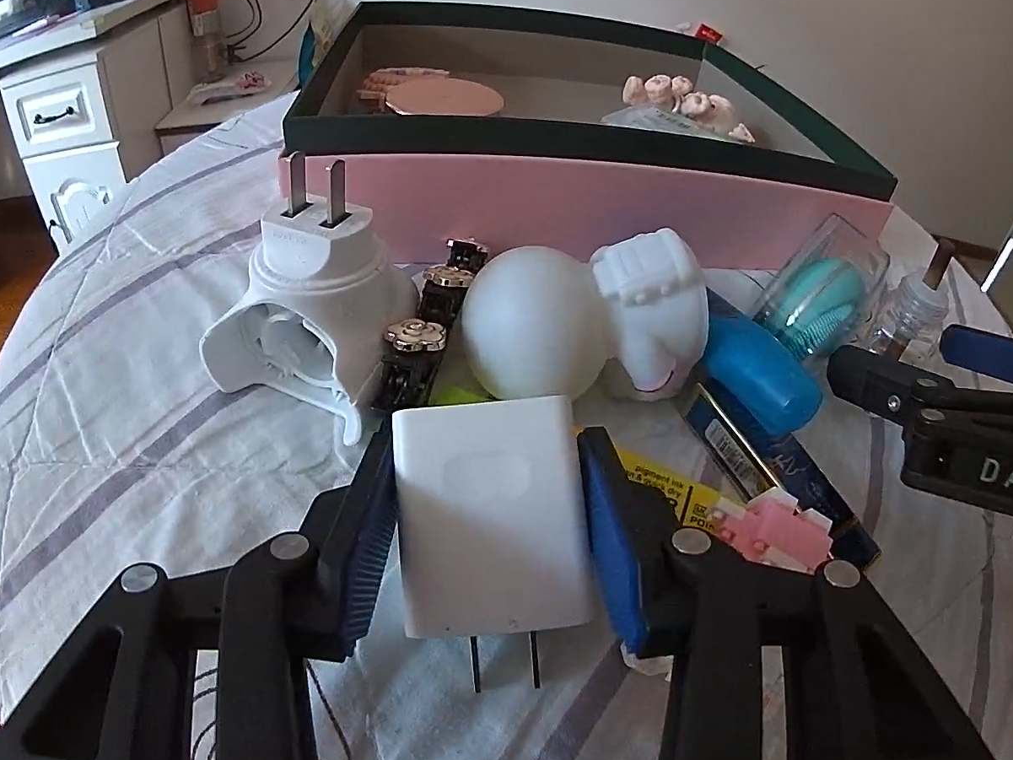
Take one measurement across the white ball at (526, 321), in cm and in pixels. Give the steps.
Actual span ≈ 3.8 cm
Opposite edges: (460, 321), (607, 323)
Apparent span = √((607 − 460)² + (323 − 321)²) = 147 px
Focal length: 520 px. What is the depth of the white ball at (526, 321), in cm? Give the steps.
Distance = focal length × actual span ÷ apparent span = 520 × 3.8 ÷ 147 = 13.4 cm
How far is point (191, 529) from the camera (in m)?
0.11
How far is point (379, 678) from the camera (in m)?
0.09
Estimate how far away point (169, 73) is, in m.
0.95
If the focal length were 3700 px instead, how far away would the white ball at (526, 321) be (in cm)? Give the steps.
Distance = focal length × actual span ÷ apparent span = 3700 × 3.8 ÷ 147 = 95.6 cm
